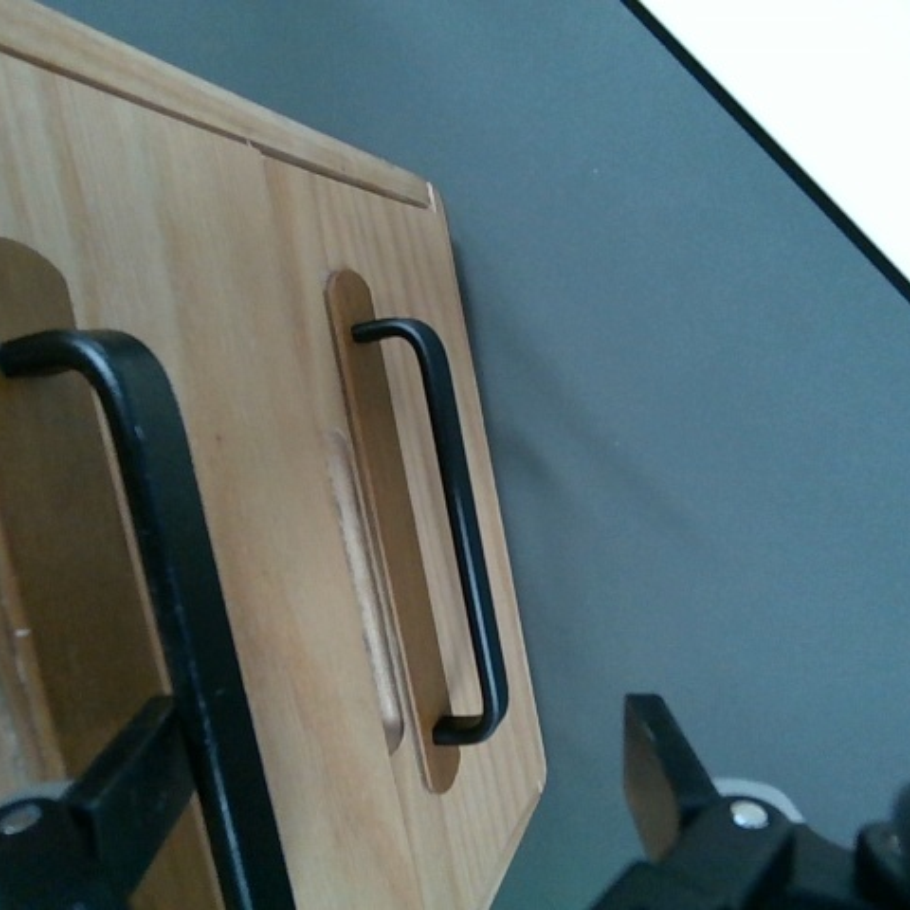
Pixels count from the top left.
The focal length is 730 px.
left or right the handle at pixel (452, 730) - right
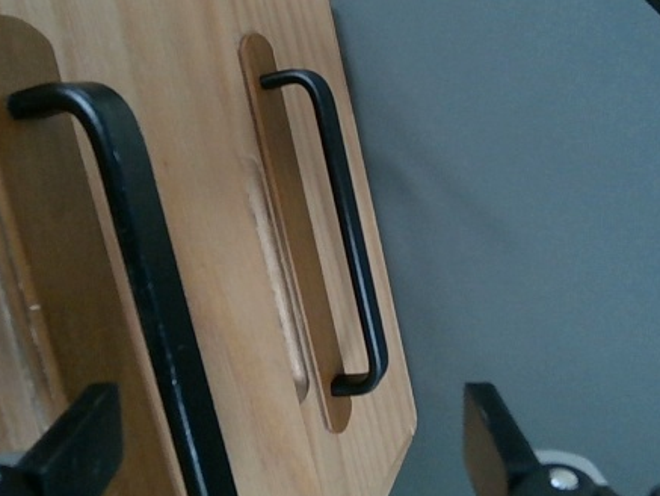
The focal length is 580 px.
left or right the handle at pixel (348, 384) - right
